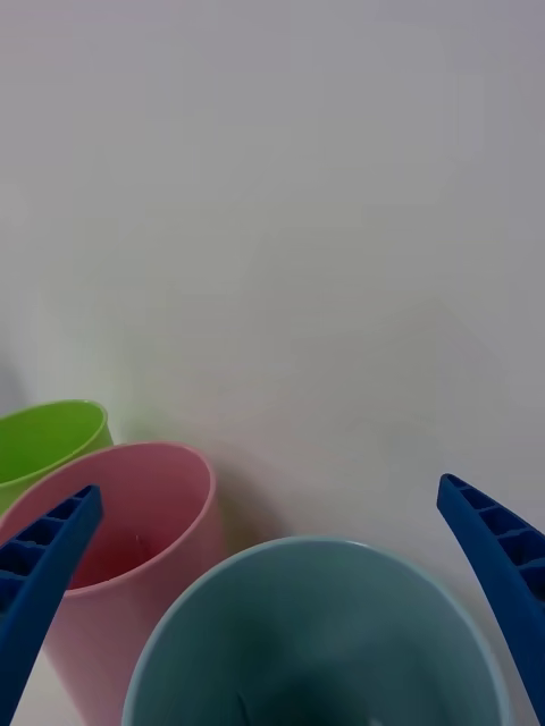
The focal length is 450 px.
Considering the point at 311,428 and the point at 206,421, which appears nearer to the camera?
the point at 311,428

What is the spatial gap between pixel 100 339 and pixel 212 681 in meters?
0.372

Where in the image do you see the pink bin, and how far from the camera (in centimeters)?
[148,533], 43.0 centimeters

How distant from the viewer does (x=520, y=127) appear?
0.171 metres

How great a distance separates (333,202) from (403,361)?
3.71 inches

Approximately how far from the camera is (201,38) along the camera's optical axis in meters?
0.261

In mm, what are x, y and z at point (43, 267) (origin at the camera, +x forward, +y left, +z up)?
(558, 282, 125)

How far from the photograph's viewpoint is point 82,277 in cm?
49.1

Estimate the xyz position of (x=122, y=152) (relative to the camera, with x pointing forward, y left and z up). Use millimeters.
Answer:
(355, 117, 172)

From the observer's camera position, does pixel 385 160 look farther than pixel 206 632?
No

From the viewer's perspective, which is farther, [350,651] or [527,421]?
[350,651]

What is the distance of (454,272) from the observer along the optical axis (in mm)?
208

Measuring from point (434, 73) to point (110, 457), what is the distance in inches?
14.71

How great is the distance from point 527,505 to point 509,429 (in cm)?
4.3

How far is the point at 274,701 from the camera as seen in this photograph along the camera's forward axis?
29.3 centimetres

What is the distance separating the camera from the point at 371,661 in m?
0.276

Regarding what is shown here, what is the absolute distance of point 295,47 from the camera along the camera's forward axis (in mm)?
223

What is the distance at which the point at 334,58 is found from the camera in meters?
0.212
